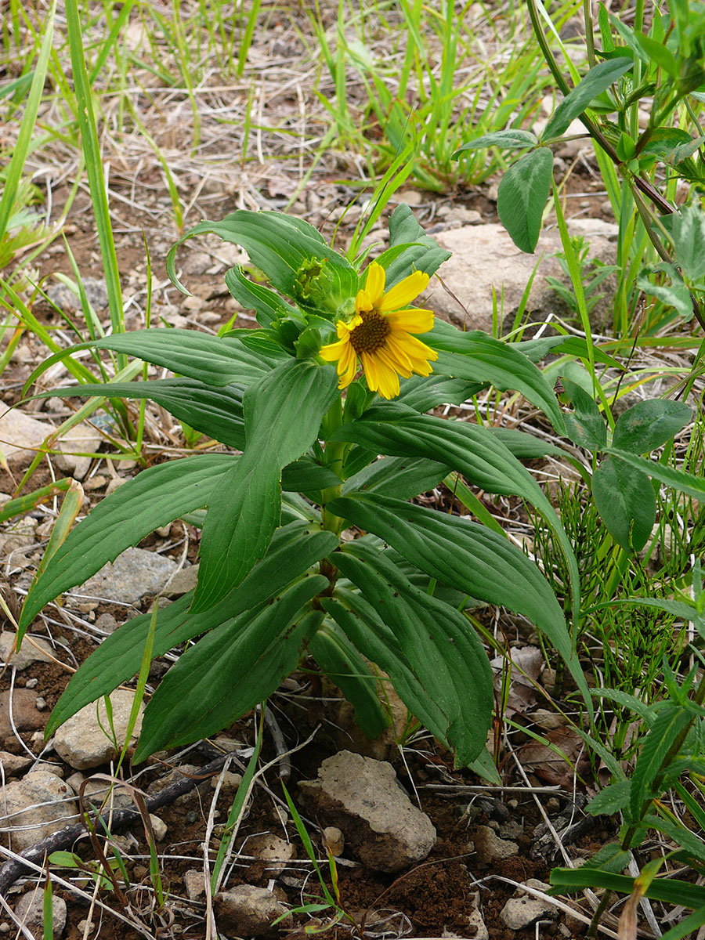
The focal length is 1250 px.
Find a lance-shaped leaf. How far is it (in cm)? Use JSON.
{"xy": [191, 625], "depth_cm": 49.8}
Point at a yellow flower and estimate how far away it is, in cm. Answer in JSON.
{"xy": [384, 334], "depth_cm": 45.8}
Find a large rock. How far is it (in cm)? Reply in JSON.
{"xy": [509, 272], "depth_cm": 74.8}
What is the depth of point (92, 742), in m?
0.523
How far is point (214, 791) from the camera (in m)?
0.516
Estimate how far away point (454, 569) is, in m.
0.470
